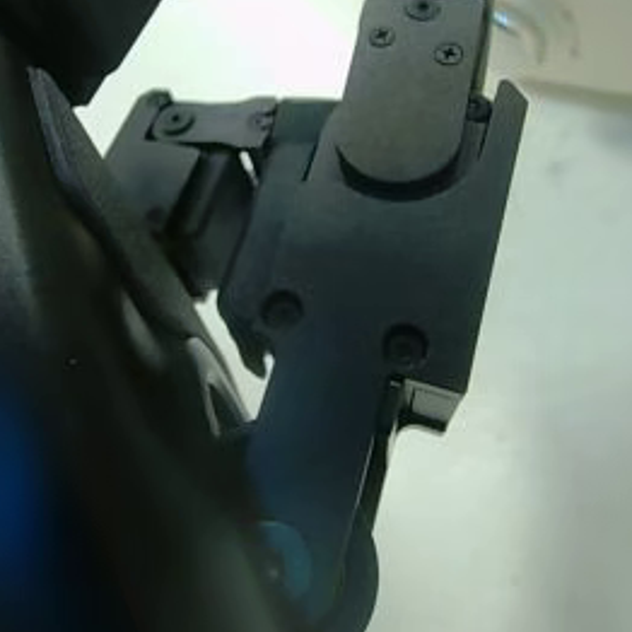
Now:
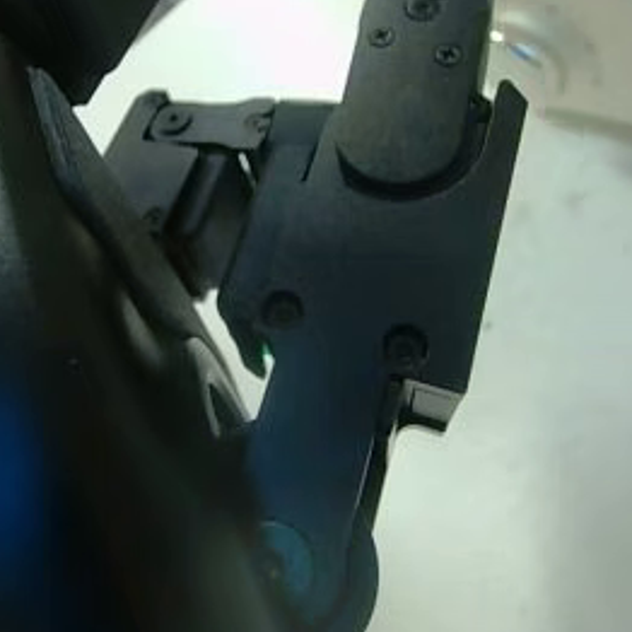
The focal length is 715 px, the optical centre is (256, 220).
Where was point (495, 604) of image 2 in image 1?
[488, 574]
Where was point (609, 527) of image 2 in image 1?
[597, 493]
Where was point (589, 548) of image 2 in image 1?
[579, 515]
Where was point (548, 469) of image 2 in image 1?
[536, 438]
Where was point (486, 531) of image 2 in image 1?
[476, 503]
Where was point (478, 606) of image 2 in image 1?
[471, 577]
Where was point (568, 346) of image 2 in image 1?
[552, 315]
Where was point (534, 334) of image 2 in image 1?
[518, 305]
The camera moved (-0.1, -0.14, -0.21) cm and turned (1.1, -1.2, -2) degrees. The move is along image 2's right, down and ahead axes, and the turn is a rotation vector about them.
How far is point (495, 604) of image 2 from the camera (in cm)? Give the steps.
Match in image 1: (488, 574)
Lens distortion: small
With the camera's turn undone = (488, 574) rotated by (-1.1, 1.2, 2) degrees = (494, 602)
Parallax in y = 602 - 604 = -2 px, too small to triangulate
Depth ≈ 15.8 cm
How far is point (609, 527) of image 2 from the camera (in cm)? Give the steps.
Match in image 1: (597, 493)
Lens distortion: small
With the camera's turn undone = (597, 493) rotated by (-1.1, 1.2, 2) degrees = (608, 524)
Parallax in y = 524 - 527 = -3 px, too small to triangulate
Depth ≈ 15.3 cm
